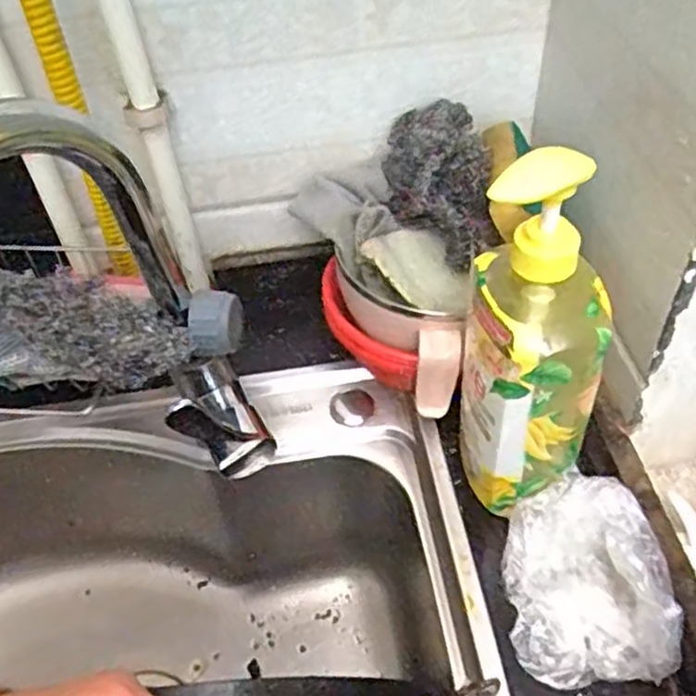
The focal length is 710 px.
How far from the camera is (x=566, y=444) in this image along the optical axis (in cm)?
45.6

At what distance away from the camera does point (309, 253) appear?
2.173 ft

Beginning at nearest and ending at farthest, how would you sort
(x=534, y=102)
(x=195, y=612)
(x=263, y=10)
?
(x=263, y=10) → (x=534, y=102) → (x=195, y=612)

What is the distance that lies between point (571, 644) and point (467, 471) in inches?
5.34

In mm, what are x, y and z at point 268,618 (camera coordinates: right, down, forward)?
(-74, 255, 669)

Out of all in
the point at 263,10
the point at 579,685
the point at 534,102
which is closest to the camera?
the point at 579,685

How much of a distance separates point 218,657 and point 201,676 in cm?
2.1

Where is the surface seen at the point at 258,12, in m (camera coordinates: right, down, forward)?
(-0.064, -0.239, 0.506)

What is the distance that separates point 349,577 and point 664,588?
1.069 ft

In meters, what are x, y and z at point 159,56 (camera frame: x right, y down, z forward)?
(-0.136, -0.211, 0.515)

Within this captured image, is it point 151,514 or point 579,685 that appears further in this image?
point 151,514

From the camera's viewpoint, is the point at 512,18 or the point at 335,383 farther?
the point at 335,383

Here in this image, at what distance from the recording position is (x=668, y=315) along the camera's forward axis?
421mm

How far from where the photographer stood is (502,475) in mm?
475

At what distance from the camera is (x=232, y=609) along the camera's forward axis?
67.7 centimetres

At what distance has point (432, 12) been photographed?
52.0 cm

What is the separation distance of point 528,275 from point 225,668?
0.47 metres

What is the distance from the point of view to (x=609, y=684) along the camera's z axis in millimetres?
434

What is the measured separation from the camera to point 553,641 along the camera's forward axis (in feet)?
1.47

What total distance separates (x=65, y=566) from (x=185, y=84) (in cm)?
47.2

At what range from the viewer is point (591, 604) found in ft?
1.50

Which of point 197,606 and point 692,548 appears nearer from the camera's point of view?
point 692,548

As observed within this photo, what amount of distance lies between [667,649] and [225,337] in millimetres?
325
